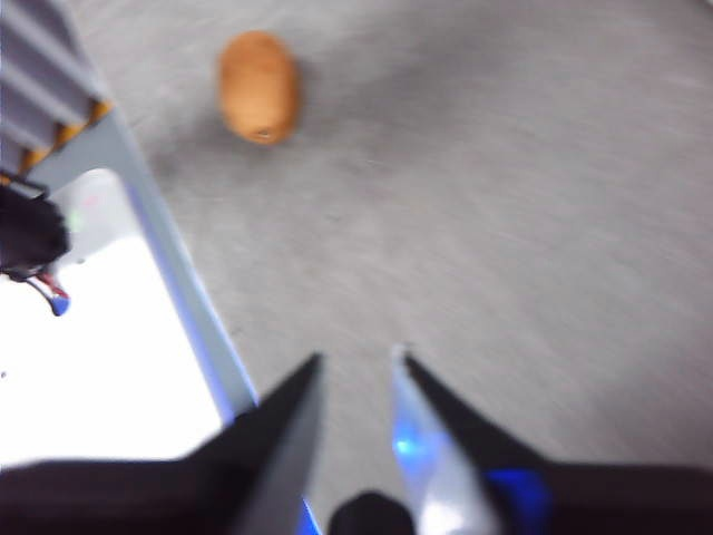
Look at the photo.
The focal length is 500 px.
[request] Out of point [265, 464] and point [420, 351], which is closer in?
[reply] Point [265, 464].
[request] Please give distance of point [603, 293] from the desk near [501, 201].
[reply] 8.6 cm.
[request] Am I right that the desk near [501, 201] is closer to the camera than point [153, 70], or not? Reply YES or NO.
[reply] YES.
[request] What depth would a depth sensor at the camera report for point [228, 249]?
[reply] 37.9 cm.
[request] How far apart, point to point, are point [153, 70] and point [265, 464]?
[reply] 47.3 cm.
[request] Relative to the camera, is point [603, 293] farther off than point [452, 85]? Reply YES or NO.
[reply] NO.
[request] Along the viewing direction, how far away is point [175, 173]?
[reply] 41.7 cm.
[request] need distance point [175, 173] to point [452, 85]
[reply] 23.3 cm.
